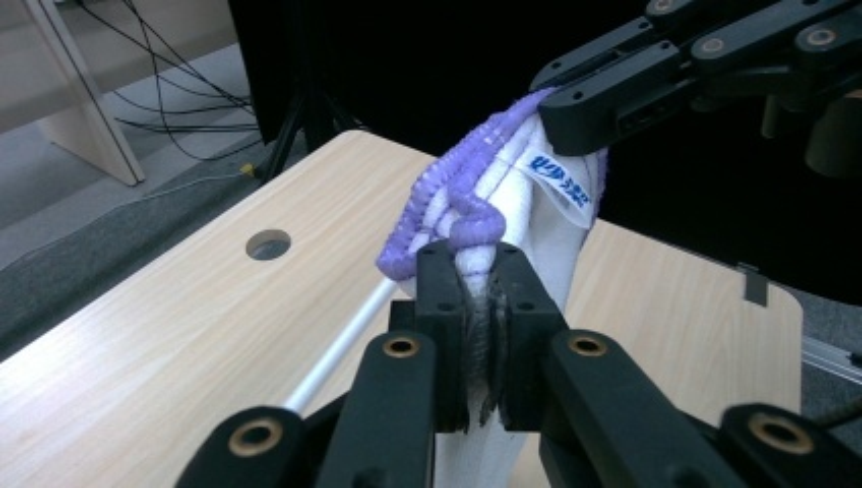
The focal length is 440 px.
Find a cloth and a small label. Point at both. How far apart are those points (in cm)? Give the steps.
Cloth: at (501, 192), depth: about 11.2 cm
Small label: at (564, 181), depth: about 12.8 cm
Difference in the image plane: about 2.2 cm
Depth difference = 12.8 - 11.2 = 1.6 cm
Straight-line distance = sqrt(difference in the image plane^2 + depth difference^2) = sqrt(2.2^2 + 1.6^2) = 2.7 cm
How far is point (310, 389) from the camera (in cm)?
36.7
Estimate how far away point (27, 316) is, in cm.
115.6
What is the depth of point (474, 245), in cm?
9.7
